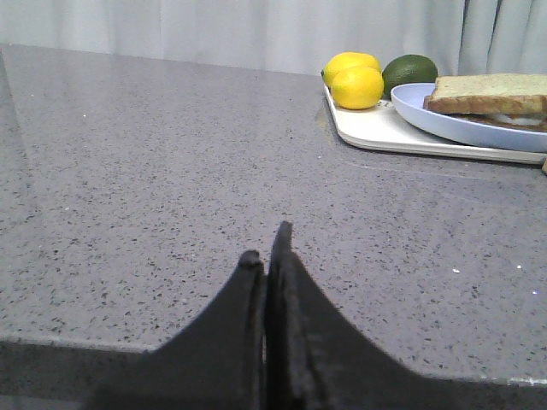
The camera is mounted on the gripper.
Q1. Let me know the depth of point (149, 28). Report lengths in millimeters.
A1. about 731 mm

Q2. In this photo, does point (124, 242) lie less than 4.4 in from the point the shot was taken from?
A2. nope

